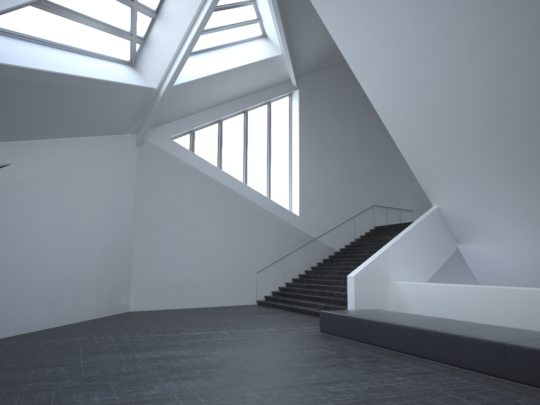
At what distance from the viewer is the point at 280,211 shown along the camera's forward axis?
65.5 feet

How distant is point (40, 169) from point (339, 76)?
53.2ft

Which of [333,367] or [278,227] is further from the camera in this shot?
[278,227]

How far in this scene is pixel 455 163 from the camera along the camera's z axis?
13889 mm

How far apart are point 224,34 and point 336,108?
8011 millimetres

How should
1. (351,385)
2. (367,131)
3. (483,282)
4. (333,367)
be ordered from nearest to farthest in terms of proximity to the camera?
(351,385) < (333,367) < (483,282) < (367,131)

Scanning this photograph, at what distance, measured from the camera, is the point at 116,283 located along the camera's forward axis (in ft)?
47.6

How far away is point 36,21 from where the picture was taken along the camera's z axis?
9785mm

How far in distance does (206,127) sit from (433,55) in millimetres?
10118

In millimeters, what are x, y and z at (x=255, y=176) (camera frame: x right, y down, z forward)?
(-622, -1098, 20069)

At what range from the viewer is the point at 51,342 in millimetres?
9091

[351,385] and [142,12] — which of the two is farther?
[142,12]

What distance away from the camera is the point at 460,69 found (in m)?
10.6

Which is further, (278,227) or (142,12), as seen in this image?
(278,227)

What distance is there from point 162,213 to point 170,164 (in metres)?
1.83

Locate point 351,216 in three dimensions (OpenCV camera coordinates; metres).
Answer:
(3.98, 0.68, 22.82)

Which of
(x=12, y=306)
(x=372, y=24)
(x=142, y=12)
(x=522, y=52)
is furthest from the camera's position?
(x=142, y=12)

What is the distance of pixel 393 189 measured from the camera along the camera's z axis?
25232mm

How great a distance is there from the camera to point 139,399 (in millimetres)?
5221

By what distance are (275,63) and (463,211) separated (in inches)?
359

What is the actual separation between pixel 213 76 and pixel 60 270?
329 inches

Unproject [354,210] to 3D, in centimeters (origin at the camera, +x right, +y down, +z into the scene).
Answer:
(413, 40, 2299)

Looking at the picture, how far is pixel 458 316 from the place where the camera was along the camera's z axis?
11342 millimetres
